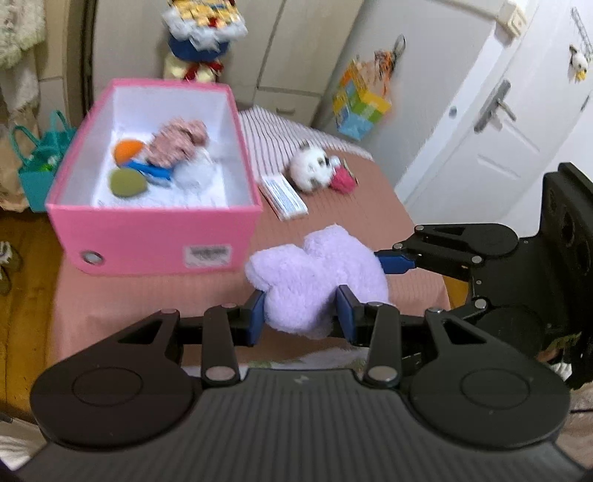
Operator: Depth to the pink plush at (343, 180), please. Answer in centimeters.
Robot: It's 47.2 cm away.
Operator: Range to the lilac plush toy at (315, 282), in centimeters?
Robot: 14.7 cm or so.
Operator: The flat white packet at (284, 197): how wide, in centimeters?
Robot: That'd be about 4.5 cm.
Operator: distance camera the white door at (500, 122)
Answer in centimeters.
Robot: Close to 74.3 cm.
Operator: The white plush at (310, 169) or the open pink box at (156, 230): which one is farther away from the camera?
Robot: It's the white plush.
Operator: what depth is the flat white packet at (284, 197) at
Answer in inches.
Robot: About 15.8 in from the camera.
